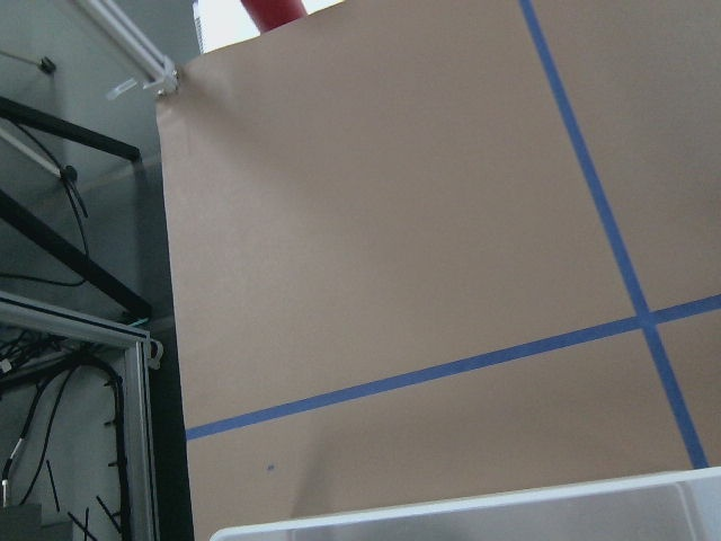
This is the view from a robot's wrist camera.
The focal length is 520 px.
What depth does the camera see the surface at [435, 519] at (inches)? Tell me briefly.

The distance between the lens and the surface at [435, 519] is 15.6 inches.

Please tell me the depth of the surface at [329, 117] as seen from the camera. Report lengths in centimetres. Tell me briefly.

The estimated depth of the surface at [329, 117] from the camera is 53.0 centimetres.

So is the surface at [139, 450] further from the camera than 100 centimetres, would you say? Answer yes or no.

yes

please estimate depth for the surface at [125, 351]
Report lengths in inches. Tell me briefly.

The surface at [125, 351] lies at roughly 54.3 inches from the camera.

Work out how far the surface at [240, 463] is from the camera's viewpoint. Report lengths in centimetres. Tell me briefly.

The depth of the surface at [240, 463] is 45.7 centimetres.

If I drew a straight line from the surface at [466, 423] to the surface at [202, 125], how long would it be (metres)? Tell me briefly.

The distance of the surface at [466, 423] from the surface at [202, 125] is about 0.414 metres.

